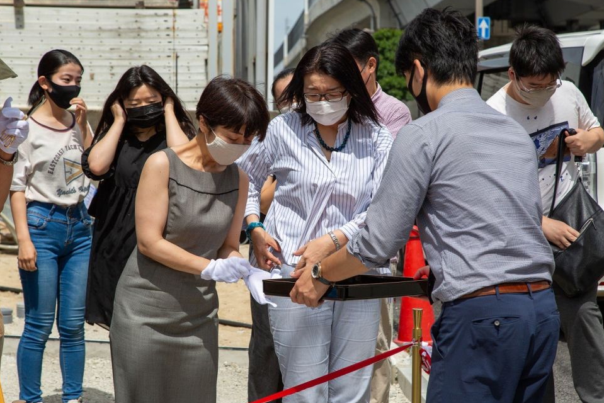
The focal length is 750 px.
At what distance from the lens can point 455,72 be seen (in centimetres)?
243

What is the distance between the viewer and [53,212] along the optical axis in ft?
13.9

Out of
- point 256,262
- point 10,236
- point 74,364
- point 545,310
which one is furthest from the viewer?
point 10,236

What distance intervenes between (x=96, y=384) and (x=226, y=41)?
312 inches

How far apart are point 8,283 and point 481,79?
237 inches

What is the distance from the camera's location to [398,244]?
238 cm

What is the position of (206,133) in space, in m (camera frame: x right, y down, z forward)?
(-0.37, -0.27, 2.94)

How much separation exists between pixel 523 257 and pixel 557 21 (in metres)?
26.3

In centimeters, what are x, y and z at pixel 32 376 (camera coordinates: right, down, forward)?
(-151, 98, 418)

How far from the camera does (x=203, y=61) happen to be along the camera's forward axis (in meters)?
13.5

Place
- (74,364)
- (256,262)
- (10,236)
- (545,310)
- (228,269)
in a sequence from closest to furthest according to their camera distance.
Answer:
1. (545,310)
2. (228,269)
3. (256,262)
4. (74,364)
5. (10,236)

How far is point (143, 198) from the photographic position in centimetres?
285

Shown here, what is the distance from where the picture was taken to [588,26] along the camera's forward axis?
28.2 metres

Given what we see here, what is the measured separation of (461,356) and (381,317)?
164cm

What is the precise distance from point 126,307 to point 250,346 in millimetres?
1069

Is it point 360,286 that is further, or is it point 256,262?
point 256,262

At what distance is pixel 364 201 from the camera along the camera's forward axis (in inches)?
123

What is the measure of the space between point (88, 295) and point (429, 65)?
226 cm

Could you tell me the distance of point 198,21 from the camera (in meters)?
13.6

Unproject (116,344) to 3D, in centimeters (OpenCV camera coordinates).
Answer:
(-73, 56, 295)

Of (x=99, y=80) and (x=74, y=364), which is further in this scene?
(x=99, y=80)

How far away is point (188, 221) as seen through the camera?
114 inches

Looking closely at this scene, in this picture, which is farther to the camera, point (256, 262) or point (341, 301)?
point (256, 262)
